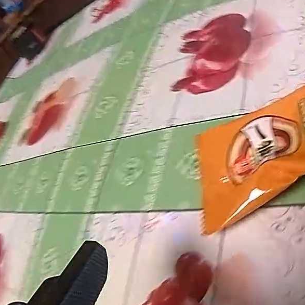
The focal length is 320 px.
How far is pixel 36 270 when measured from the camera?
21.3cm

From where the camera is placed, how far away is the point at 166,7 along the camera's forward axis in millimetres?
320

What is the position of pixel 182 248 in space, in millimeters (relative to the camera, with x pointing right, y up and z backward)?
(14, -47, -152)

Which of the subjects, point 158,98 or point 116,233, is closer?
point 116,233

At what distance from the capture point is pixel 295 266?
0.115 metres

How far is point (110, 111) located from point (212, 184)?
0.432 feet

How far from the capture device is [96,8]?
47.0 cm

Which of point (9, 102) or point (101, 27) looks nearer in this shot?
point (101, 27)

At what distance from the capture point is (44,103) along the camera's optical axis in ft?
1.207

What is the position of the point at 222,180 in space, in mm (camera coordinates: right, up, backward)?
(34, -14, -154)

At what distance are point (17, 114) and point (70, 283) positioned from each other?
36.7 centimetres

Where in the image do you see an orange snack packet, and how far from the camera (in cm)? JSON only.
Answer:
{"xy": [284, 149], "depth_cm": 13.1}

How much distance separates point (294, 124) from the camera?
13.4 cm

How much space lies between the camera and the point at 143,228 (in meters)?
0.174

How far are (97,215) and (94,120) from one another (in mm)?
95

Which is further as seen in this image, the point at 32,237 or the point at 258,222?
the point at 32,237

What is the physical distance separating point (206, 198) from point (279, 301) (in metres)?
0.063

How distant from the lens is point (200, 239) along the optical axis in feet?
0.488
